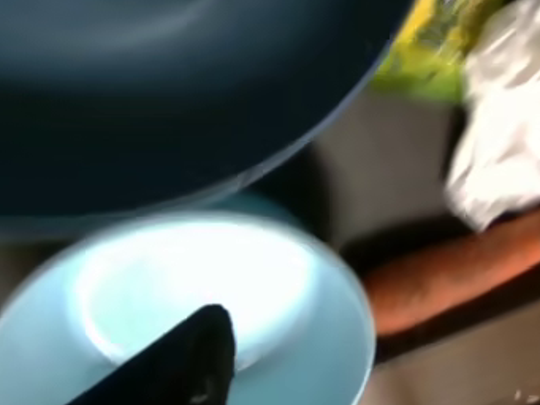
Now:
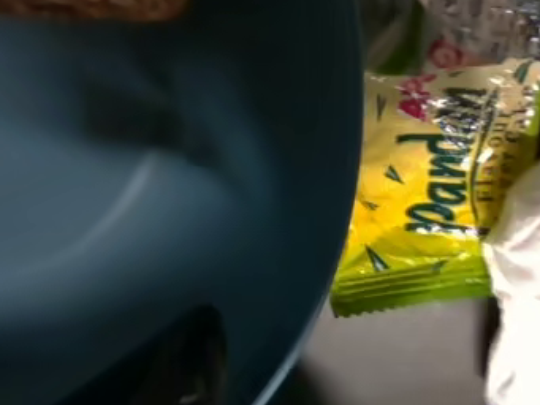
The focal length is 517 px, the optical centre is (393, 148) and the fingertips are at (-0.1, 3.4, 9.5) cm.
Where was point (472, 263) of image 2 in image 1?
[452, 78]
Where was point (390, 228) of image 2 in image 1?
[408, 36]
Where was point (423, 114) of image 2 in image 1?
out of view
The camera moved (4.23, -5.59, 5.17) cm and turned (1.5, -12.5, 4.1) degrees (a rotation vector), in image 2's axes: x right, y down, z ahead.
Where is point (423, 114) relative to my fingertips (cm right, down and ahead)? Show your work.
Same point in image 1: out of view, so can't triangulate
Depth ≈ 11.2 cm
Right of the camera = (x − centre x) × depth ÷ focal length = (423 − 393) × 11.2 ÷ 517 = 0.6 cm
Down from the camera = (y − centre y) × depth ÷ focal length = (114 − 148) × 11.2 ÷ 517 = -0.7 cm
From the fingertips = (right, down, depth) − fingertips = (0.6, -0.7, 11.2) − (-0.1, 3.4, 9.5) = (0.7, -4.1, 1.7) cm
Between the fingers? no
